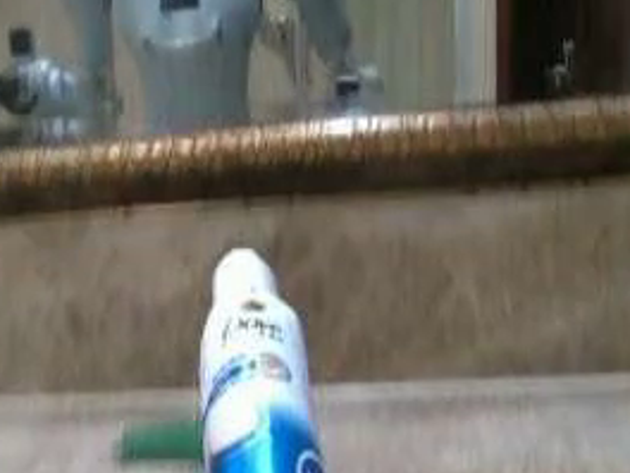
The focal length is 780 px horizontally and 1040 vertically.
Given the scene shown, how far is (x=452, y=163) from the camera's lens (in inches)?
25.96

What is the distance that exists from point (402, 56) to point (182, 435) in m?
2.370

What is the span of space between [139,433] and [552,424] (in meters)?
0.312

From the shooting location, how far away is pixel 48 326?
27.30 inches

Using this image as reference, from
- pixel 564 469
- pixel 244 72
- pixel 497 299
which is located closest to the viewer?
pixel 564 469

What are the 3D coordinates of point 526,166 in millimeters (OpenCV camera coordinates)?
(168, -41, 656)

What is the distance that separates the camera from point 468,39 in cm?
198.9

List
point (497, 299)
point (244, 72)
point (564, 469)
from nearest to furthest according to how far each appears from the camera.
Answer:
point (564, 469) < point (497, 299) < point (244, 72)

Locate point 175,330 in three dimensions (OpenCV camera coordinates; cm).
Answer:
(-12.8, 6.4, 68.6)

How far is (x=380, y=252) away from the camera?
0.671 meters

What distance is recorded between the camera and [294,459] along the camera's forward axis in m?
0.214

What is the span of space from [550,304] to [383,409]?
6.06 inches

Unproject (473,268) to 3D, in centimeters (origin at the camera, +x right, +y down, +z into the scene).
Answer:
(12.9, 2.2, 66.6)

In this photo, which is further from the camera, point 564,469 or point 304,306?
point 304,306

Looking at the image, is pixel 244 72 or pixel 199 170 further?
pixel 244 72

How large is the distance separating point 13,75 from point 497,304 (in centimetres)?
89.9

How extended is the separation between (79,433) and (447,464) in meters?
0.300

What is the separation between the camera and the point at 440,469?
21.14 inches

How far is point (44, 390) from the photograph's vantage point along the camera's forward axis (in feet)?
2.293

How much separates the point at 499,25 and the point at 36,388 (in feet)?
4.017

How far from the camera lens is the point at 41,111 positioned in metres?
1.375

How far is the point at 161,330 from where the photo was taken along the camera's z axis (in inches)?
27.06
